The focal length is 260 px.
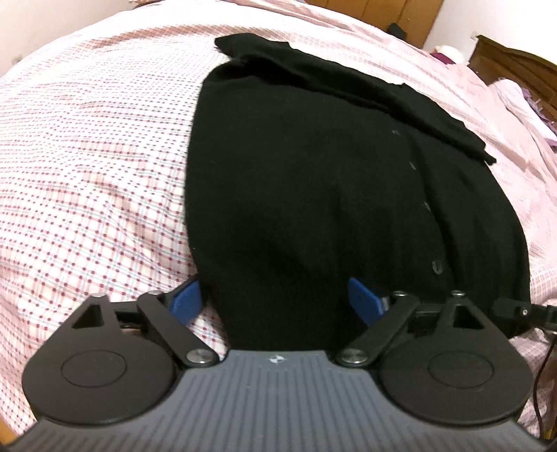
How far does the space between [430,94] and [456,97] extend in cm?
28.0

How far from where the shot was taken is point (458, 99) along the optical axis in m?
0.627

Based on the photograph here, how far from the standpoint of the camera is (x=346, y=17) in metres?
0.904

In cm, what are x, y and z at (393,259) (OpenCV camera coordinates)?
(8.3, 2.8, 17.4)

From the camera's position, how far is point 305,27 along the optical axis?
63.6 cm

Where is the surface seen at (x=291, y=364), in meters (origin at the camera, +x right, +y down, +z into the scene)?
(0.003, 0.036, 0.058)

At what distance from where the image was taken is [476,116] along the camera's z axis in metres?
0.561

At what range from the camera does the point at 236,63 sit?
0.259m

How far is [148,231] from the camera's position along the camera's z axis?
14.1 cm

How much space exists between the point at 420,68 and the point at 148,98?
3.069 ft

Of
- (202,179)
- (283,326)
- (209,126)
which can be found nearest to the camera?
(283,326)

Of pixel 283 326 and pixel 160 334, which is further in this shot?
pixel 283 326

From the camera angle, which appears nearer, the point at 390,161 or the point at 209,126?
the point at 209,126

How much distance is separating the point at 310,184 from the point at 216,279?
0.098 meters

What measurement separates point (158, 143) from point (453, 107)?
64.6cm

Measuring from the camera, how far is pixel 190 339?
6.8 centimetres

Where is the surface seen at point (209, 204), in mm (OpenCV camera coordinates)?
(-43, -10, 157)

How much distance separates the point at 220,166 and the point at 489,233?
0.968ft

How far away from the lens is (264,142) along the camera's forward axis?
204 mm

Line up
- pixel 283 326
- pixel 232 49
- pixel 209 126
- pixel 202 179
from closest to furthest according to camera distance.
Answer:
pixel 283 326
pixel 202 179
pixel 209 126
pixel 232 49

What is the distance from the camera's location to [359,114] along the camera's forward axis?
0.284 meters

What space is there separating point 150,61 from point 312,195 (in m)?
0.279

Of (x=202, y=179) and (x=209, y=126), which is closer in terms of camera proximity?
(x=202, y=179)
